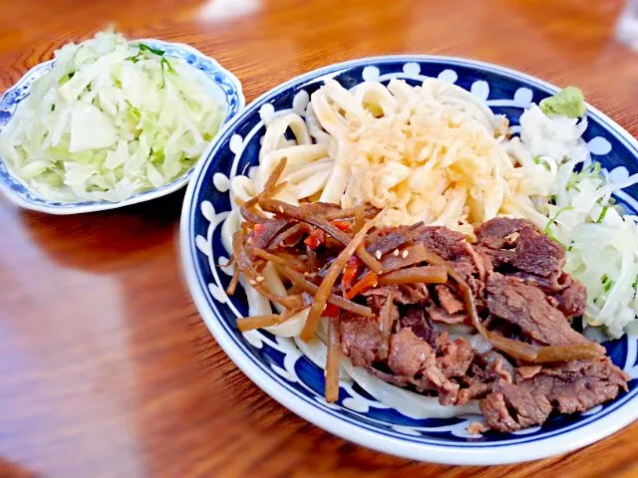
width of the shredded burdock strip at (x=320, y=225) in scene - 0.5 centimeters
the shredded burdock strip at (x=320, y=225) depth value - 39.5 centimeters
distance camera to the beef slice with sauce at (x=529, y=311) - 37.3 centimeters
